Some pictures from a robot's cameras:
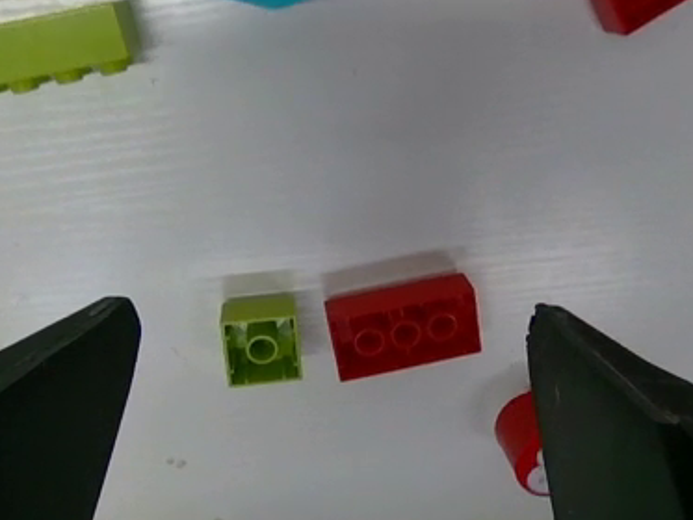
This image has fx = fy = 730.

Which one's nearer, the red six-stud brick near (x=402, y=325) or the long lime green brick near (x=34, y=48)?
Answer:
long lime green brick
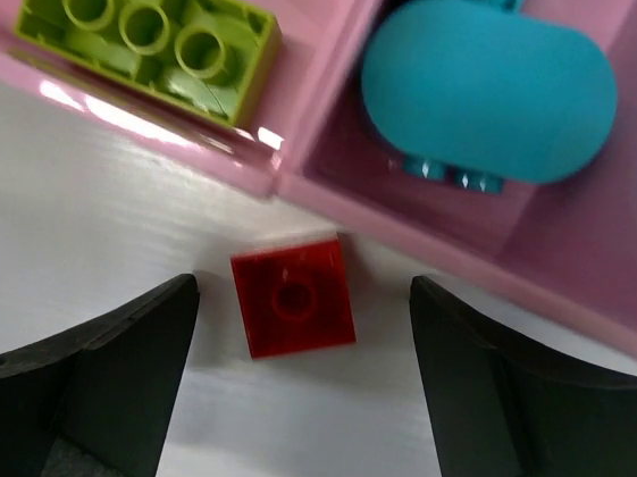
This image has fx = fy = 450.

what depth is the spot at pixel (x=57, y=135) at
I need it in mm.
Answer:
145
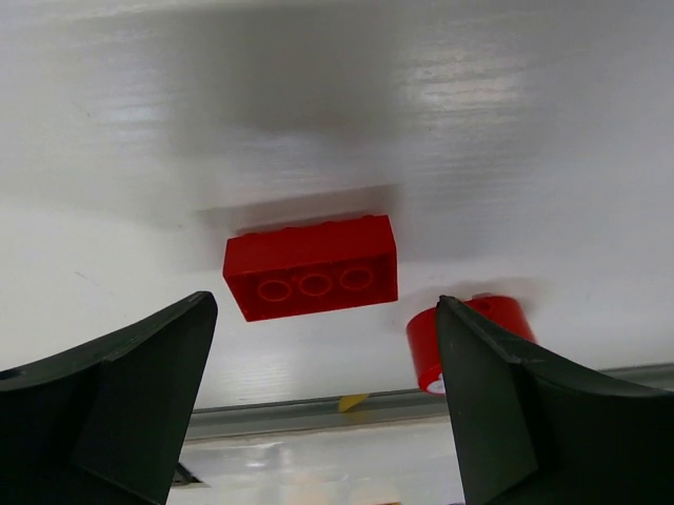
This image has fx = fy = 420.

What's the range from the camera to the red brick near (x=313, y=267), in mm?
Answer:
155
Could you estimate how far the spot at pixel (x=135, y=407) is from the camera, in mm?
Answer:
92
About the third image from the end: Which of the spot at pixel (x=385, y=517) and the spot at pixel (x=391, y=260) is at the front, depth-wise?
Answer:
spot at pixel (x=391, y=260)
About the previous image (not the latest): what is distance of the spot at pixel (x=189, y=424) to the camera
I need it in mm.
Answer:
159
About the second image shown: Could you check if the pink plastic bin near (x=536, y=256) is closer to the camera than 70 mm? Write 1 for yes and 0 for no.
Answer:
0
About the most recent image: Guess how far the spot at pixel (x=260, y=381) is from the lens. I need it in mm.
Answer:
259
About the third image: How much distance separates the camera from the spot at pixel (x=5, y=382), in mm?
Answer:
66
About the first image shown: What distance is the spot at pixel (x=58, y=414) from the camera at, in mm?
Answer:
112
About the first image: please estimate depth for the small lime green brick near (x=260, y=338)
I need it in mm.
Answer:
316
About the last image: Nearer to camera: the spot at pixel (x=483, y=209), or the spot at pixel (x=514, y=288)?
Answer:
spot at pixel (x=483, y=209)
